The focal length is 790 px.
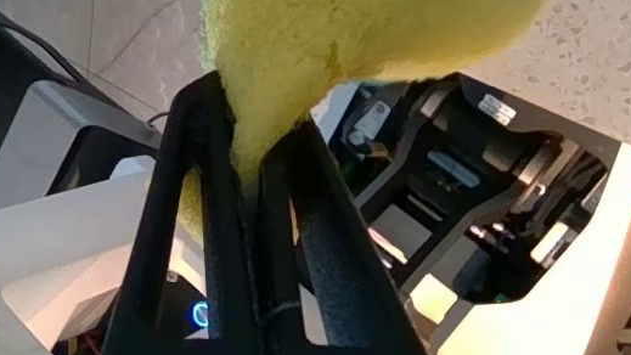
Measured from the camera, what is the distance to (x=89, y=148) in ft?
1.63

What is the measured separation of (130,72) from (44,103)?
116.9 cm

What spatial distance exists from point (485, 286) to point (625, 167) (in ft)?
0.97

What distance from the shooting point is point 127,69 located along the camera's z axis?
5.386 feet

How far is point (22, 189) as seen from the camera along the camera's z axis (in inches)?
20.30

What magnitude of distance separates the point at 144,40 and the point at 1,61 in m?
1.09

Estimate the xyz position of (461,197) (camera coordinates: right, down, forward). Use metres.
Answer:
(0.180, 0.024, 1.069)

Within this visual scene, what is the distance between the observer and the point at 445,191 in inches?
42.17

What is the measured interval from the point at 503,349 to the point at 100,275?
2.814 ft

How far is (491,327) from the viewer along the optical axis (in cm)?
114.1

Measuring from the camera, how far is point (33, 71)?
514mm

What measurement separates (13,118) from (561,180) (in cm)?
79.6

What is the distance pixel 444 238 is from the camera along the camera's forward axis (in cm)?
101.6

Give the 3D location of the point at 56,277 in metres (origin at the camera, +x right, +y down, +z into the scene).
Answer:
(-0.117, 0.046, 0.345)

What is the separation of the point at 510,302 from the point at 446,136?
0.23 meters

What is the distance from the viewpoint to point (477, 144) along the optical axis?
3.525 ft

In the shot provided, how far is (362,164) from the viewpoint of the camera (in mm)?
1146

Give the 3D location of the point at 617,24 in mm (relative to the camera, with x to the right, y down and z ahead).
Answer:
(105, -55, 301)
